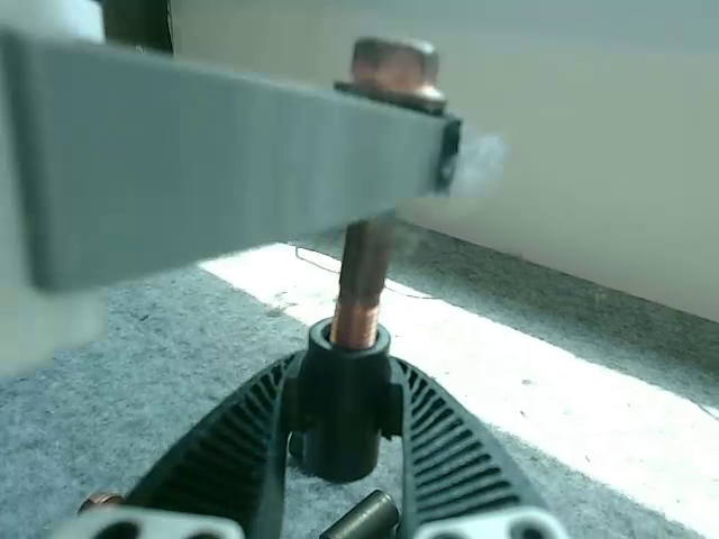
Operator: Could you estimate how far point (518, 63) is from the camera in meters?
Robot: around 0.438 metres
Operator: What's the depth to point (567, 472) in meters?
Robot: around 0.276 metres
Operator: Can you tell how far point (480, 200) is from the camera in meters?
Robot: around 0.509 metres
Operator: I need to know which of point (685, 40) and point (364, 17) is farther from the camera.
Robot: point (364, 17)
Operator: What's the range from the camera to point (669, 18) in meters?
Robot: around 0.364 metres
Operator: Find the depth of point (416, 34). I need it in meters.
Robot: around 0.482 metres
